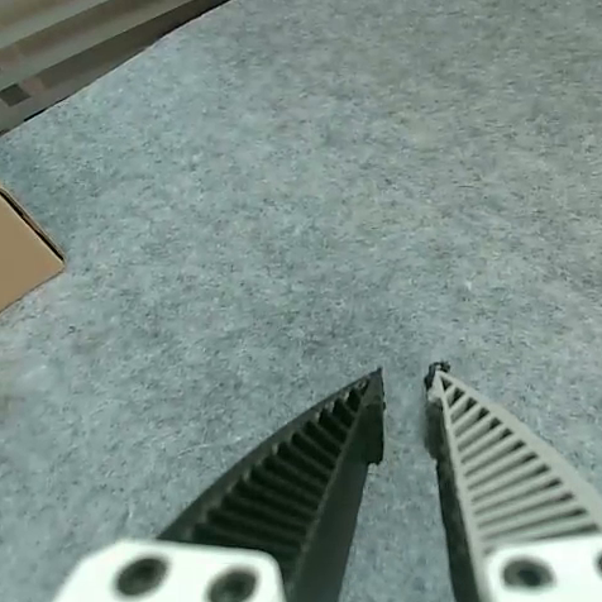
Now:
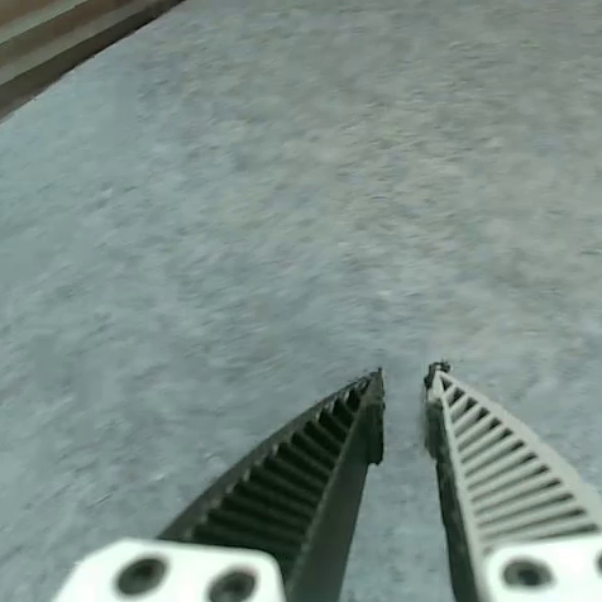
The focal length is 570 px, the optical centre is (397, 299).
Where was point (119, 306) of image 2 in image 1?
[203, 269]
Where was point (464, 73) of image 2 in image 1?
[561, 67]
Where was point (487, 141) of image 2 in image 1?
[581, 137]
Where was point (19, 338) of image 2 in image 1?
[106, 289]
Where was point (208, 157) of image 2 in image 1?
[296, 130]
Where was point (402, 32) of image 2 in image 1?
[499, 19]
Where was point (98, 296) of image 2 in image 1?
[183, 257]
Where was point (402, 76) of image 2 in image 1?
[496, 64]
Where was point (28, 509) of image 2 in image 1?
[105, 455]
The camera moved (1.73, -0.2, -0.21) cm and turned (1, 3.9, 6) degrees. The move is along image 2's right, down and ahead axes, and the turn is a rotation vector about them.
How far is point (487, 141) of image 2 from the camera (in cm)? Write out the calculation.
In image 1: (581, 137)
Lens distortion: small
Without the rotation = (581, 137) rotated by (-1, -3.9, -6) degrees = (521, 135)
Parallax in x = 521 - 487 = 34 px
Pixels from centre = 521 - 397 = 124 px
Depth = (focal length · move right - pixels from centre · move ahead) / parallax = (570 · 1.73 - 124 · (-0.21)) / 34 = (986.1 - (-26.04)) / 34 = 1012.14 / 34 = 29.8 cm
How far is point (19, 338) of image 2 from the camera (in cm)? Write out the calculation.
In image 1: (106, 289)
Lens distortion: small
Without the rotation = (106, 289) rotated by (-1, -3.9, -6) degrees = (56, 332)
Parallax in x = 56 - 19 = 37 px
Pixels from centre = 56 - 397 = -341 px
Depth = (focal length · move right - pixels from centre · move ahead) / parallax = (570 · 1.73 - (-341) · (-0.21)) / 37 = (986.1 - 71.61) / 37 = 914.49 / 37 = 24.7 cm
